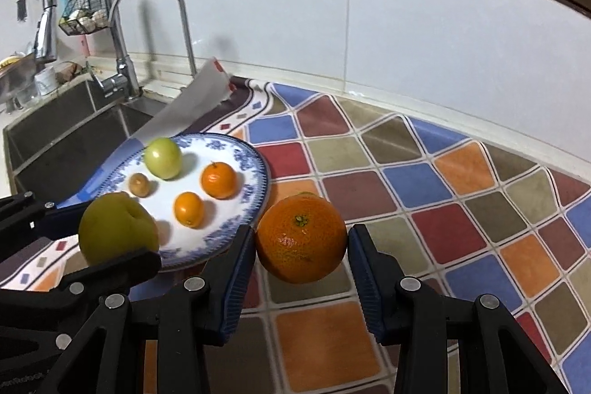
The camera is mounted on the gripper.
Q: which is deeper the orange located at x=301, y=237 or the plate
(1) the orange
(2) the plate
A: (2)
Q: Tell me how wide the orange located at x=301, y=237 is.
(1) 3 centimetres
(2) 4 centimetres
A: (2)
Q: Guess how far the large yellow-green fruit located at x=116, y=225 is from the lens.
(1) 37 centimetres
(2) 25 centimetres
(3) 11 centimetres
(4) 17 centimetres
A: (3)
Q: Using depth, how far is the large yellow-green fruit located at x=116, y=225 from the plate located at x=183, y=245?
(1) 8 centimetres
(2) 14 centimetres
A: (2)
